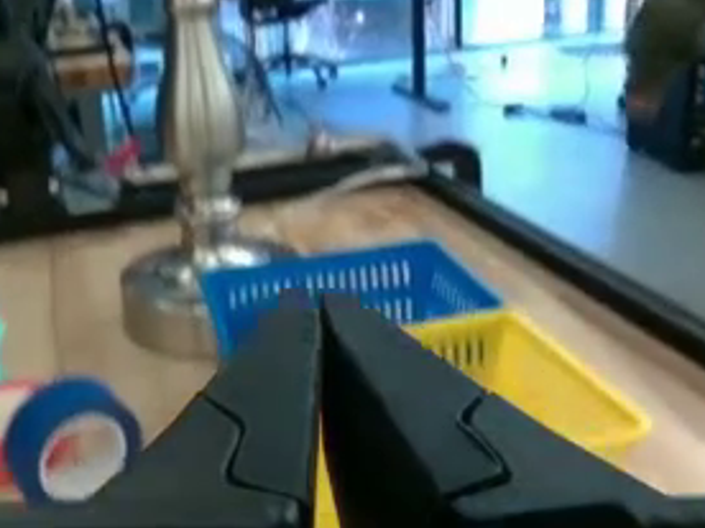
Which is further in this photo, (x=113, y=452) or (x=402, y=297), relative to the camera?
(x=402, y=297)

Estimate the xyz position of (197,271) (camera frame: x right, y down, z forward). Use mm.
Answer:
(-102, 5, 540)

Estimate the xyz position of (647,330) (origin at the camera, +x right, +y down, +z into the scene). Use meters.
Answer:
(0.179, 0.039, 0.541)

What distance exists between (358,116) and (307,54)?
0.559 metres

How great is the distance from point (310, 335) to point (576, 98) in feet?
14.706

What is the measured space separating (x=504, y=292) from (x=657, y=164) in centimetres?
341.5

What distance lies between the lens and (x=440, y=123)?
4.329m

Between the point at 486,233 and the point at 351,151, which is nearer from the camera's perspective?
the point at 486,233

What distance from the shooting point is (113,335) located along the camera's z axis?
0.551m

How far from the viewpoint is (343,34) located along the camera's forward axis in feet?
15.253

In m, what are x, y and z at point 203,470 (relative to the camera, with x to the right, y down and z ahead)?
(-0.011, 0.015, 0.063)

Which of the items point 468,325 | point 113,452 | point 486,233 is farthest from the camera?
point 486,233

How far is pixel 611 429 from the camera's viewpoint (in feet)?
1.215

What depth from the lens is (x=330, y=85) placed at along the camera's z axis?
4738 millimetres

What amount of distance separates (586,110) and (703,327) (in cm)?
394.8

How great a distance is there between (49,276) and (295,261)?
241mm

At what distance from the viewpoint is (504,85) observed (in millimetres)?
4669

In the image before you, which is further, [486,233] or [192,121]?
[486,233]

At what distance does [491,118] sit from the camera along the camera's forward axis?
14.852ft

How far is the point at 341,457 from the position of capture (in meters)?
0.096

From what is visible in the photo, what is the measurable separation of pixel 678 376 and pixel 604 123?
392.1 centimetres

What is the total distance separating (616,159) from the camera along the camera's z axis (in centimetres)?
386.6

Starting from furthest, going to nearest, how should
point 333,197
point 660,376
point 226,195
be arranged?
1. point 333,197
2. point 226,195
3. point 660,376
